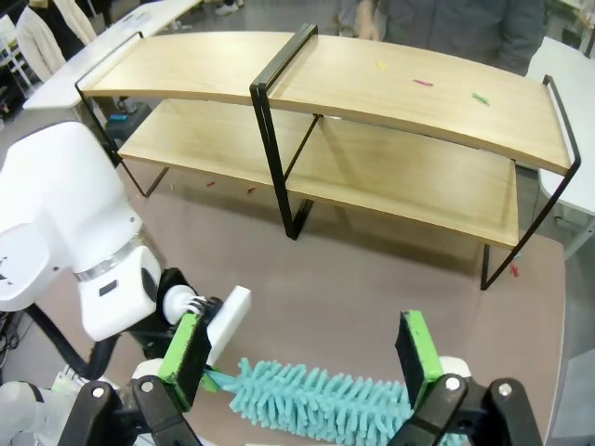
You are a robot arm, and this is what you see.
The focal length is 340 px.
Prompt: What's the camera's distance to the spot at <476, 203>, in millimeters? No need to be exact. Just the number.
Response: 493

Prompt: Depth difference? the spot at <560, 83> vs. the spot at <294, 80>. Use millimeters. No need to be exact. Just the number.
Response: 485

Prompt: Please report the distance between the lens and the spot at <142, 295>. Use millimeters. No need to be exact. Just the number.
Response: 238

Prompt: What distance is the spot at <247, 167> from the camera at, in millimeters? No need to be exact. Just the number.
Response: 590

